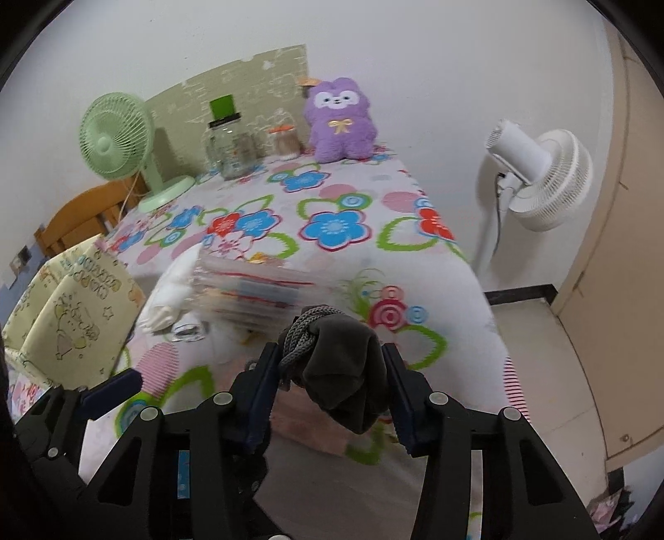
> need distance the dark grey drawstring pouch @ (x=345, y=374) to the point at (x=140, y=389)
~15 cm
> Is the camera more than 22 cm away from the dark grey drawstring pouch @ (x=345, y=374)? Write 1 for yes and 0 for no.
0
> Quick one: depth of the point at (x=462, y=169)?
~60 cm
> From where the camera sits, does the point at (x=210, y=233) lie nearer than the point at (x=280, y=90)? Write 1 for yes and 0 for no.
1
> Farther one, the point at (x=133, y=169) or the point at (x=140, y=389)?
the point at (x=133, y=169)
